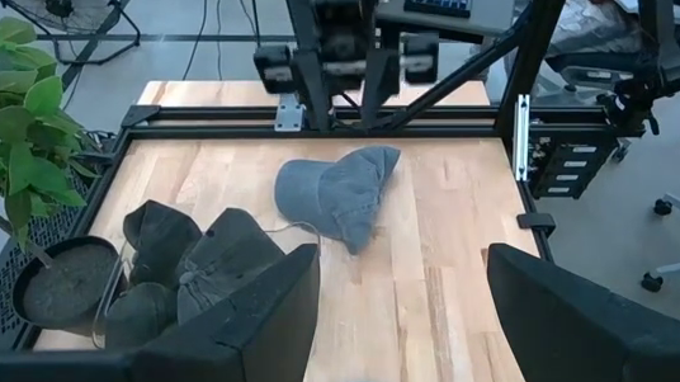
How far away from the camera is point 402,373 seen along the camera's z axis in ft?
1.749

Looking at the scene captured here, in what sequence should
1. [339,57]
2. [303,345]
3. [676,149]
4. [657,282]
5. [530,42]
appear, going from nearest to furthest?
[303,345] → [339,57] → [530,42] → [657,282] → [676,149]

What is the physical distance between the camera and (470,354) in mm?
544

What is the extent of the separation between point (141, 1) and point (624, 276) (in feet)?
10.779

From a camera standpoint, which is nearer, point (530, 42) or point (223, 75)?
point (530, 42)

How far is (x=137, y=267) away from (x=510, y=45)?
25.12 inches

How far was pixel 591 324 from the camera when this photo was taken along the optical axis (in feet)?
0.206

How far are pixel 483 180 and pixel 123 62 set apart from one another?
2.433 meters

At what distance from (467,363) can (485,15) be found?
0.809 meters

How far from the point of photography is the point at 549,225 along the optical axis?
26.21 inches

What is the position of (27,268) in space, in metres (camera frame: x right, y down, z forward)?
(-0.386, 0.096, 0.525)

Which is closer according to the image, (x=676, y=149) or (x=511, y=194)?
(x=511, y=194)

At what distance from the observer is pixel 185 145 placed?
31.42 inches

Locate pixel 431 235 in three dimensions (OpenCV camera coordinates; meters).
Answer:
(0.151, 0.072, 0.664)

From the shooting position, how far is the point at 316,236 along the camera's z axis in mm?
668

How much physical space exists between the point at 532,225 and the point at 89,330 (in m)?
0.654

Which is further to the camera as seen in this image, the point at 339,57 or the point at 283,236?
the point at 283,236

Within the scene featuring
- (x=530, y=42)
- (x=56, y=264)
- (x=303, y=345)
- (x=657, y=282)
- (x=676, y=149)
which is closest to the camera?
(x=303, y=345)

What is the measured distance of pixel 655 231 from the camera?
1.644 meters

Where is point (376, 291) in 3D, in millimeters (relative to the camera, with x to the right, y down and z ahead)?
(54, 148, 606)

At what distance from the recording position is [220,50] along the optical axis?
8.283 feet

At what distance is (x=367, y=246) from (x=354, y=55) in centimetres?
33.6

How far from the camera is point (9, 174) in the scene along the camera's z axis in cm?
29.2
